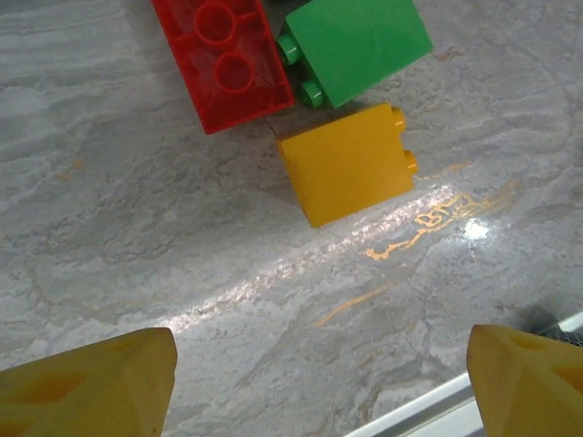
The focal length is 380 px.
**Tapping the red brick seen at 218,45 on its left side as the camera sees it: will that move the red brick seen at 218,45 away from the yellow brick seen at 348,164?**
No

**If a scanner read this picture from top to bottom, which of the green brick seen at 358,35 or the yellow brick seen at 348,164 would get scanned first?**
The green brick

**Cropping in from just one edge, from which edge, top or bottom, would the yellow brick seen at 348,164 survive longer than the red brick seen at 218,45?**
Top

